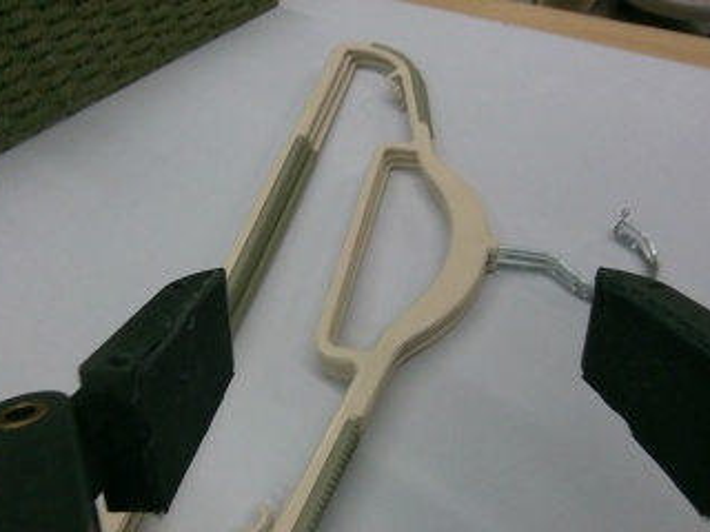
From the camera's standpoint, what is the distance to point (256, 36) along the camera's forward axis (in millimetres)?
452

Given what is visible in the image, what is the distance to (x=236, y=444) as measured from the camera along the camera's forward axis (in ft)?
0.658

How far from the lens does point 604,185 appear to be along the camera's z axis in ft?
0.911

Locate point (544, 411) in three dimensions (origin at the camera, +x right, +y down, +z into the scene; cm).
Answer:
(7.8, 6.0, 19.6)

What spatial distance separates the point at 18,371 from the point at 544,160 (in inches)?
12.22

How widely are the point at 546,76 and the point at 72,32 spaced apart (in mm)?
358

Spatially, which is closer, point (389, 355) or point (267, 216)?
point (389, 355)

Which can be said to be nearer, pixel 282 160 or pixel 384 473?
pixel 384 473

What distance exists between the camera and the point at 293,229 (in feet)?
0.918

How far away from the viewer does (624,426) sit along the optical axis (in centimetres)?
18.9

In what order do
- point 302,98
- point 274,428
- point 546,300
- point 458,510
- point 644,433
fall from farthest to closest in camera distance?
point 302,98, point 546,300, point 274,428, point 458,510, point 644,433

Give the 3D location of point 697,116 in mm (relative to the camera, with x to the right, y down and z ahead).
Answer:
(226, -99, 311)

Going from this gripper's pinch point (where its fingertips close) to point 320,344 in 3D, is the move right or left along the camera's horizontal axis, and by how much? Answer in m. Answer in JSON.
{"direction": "left", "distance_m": 0.026}

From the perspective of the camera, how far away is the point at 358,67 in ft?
1.295

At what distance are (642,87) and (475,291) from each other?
0.745 ft

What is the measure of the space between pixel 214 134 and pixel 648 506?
0.332 metres

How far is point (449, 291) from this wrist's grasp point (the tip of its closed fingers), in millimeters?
123

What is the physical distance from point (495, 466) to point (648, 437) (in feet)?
0.373

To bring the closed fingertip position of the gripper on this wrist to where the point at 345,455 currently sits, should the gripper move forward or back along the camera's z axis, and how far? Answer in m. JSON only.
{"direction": "forward", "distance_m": 0.078}

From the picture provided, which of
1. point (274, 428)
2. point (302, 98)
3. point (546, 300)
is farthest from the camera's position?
point (302, 98)

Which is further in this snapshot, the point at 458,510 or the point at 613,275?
the point at 458,510

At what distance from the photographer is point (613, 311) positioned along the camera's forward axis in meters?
0.089

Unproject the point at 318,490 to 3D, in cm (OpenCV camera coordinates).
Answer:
(-1.4, 8.5, 18.3)

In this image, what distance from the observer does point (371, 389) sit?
202 millimetres

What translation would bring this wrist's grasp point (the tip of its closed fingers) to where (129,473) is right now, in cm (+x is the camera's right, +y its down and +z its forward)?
(-4.3, 2.3, -4.3)

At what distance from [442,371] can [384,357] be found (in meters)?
0.027

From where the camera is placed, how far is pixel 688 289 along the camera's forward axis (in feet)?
0.742
